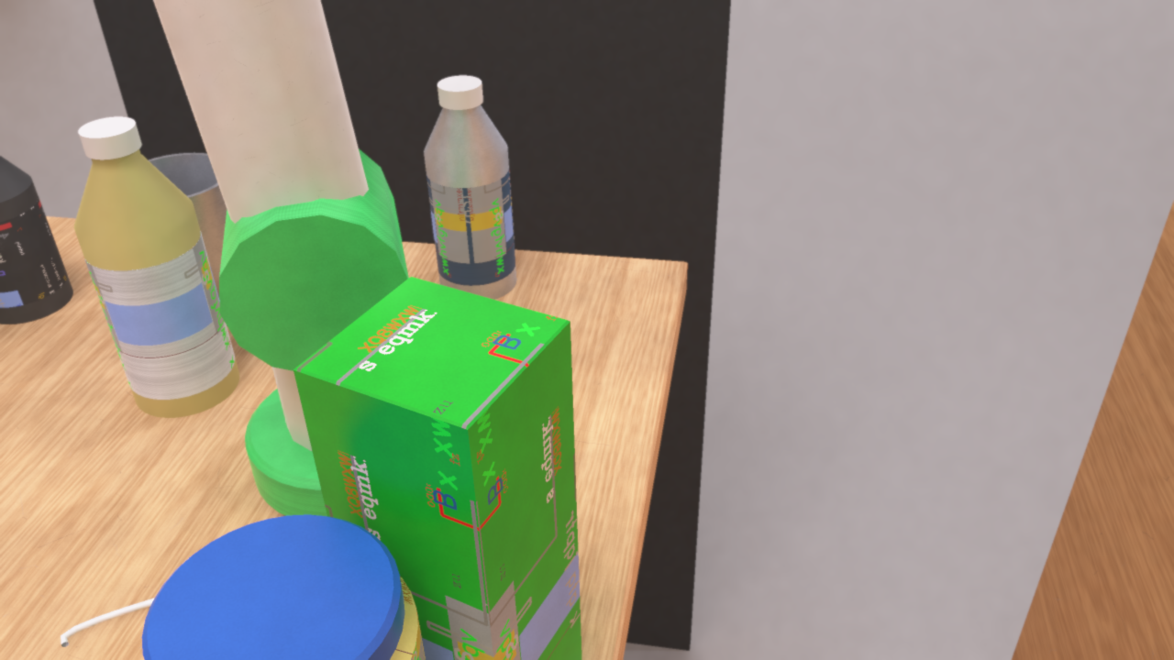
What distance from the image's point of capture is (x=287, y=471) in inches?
21.16

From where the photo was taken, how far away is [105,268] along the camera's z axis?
1.874 ft

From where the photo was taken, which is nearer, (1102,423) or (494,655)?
(494,655)

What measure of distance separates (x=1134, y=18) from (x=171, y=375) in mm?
4422

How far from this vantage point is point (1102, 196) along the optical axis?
274.5cm

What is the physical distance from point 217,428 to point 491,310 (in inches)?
13.38

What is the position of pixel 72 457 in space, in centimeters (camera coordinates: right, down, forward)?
(-31.4, 7.8, 60.3)

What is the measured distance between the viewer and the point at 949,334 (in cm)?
221.2

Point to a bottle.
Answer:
(152, 277)

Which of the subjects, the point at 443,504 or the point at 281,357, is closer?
the point at 443,504

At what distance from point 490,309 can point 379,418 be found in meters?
0.060

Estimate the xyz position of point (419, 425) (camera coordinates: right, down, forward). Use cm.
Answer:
(-5.3, 3.0, 31.3)

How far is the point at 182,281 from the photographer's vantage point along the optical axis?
591mm

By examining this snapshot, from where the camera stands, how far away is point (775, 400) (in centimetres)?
202.9

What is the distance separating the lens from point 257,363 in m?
0.680

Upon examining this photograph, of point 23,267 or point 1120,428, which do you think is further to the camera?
point 1120,428

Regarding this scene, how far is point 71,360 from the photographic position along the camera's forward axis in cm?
68.7

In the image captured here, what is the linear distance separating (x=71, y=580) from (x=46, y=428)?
14.4 cm
